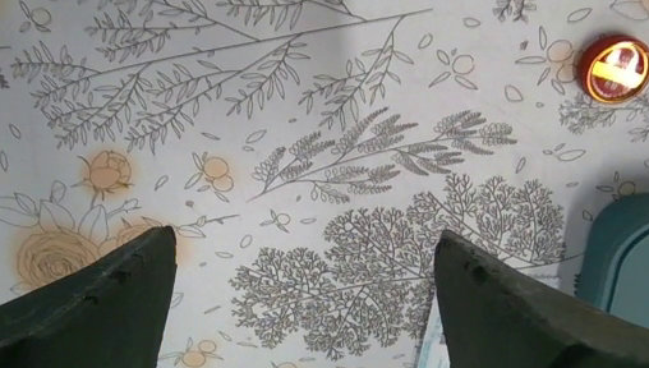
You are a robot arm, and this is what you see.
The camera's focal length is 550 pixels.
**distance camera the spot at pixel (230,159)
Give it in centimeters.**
22.5

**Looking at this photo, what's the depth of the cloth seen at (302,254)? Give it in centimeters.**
24.8

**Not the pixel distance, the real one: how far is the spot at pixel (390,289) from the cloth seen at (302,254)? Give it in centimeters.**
4.5

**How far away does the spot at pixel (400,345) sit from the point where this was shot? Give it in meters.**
0.274

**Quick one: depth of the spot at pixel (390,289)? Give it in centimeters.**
25.8

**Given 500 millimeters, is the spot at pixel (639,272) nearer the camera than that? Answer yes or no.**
yes

